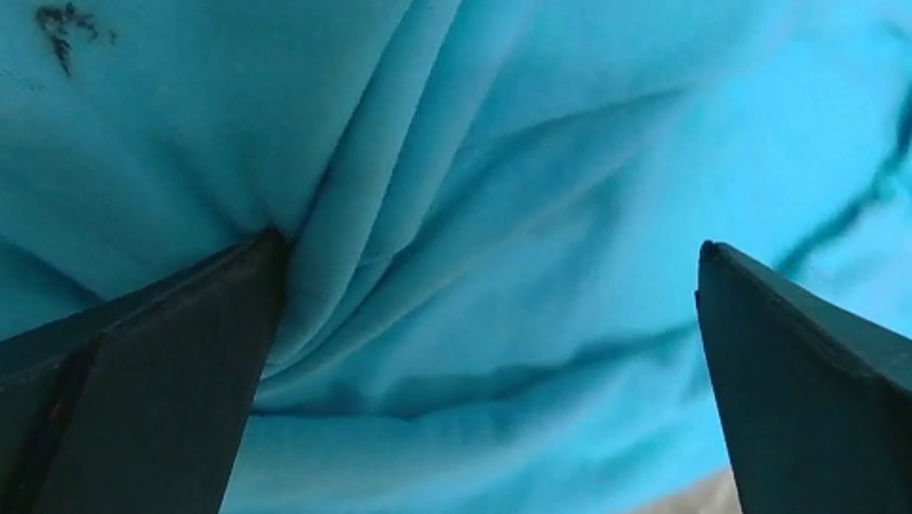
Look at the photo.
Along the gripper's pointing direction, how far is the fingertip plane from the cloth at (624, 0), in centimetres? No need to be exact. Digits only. 6
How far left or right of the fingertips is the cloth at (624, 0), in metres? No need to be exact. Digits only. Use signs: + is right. 0.03
